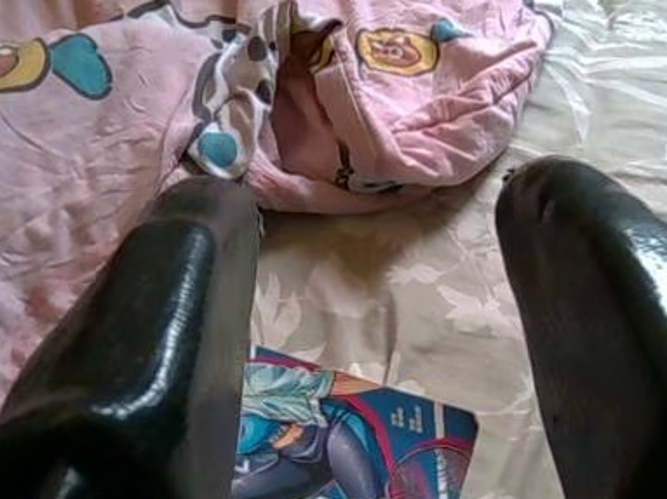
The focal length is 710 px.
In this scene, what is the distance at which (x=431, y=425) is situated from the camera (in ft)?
1.298

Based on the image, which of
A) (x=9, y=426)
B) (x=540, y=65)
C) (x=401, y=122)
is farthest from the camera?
(x=540, y=65)

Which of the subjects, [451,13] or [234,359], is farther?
[451,13]

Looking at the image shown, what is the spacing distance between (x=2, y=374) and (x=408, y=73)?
1.331ft

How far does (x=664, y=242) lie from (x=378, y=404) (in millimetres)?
351

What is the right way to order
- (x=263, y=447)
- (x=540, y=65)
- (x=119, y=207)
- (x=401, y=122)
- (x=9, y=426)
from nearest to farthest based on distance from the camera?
(x=9, y=426), (x=263, y=447), (x=119, y=207), (x=401, y=122), (x=540, y=65)

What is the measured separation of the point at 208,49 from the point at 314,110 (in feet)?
0.309

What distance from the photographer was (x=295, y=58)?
0.533 metres

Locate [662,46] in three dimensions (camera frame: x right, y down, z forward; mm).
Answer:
(333, -206, 707)

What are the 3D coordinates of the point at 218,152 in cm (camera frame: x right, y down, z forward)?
(-7.6, -6.3, 47.1)

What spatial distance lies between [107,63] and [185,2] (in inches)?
7.40

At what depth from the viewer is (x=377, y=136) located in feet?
1.584

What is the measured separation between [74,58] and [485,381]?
1.141 ft

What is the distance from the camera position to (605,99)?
25.36 inches

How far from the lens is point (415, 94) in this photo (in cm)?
61.0

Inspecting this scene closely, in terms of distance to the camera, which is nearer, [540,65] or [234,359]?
[234,359]

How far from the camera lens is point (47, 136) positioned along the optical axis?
1.507ft

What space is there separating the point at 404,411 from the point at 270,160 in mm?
201

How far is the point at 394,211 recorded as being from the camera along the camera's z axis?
53.0cm

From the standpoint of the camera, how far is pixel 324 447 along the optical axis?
1.294 ft

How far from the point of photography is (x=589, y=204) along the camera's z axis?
0.074 metres

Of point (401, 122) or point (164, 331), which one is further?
point (401, 122)

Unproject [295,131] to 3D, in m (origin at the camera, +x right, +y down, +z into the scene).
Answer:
(-0.029, -0.085, 0.515)
